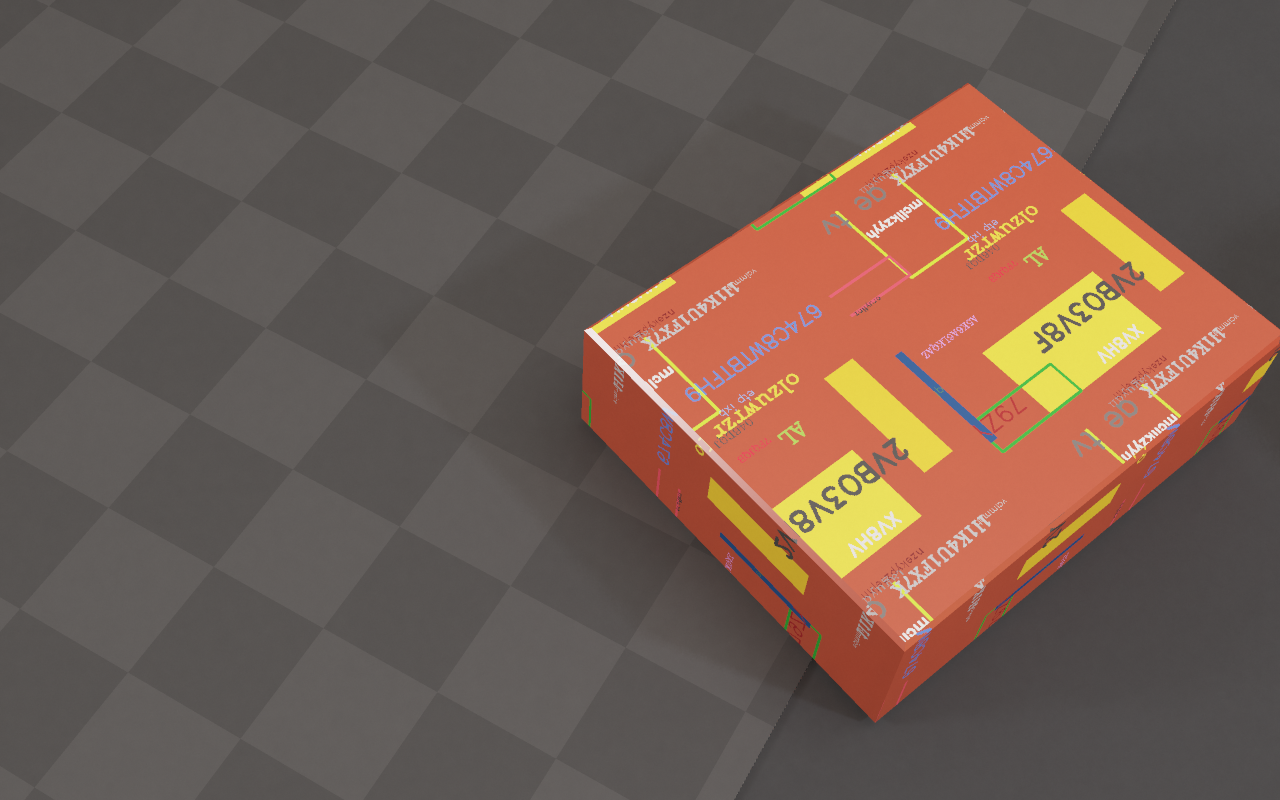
The real-world distance between the box seen at (920, 388) and the surface at (1257, 297) is approximately 0.09 m.
Straight-line distance, the surface at (765, 392) to the surface at (1026, 151): 0.07 m.
Taking depth into account, the surface at (626, 353) and the surface at (1218, 109) are 0.15 m apart.
A string stretched from the surface at (744, 579) to the surface at (64, 698) would measure 0.11 m.
Comparing the surface at (1218, 109) and the box seen at (920, 388), the more distant object is the surface at (1218, 109).
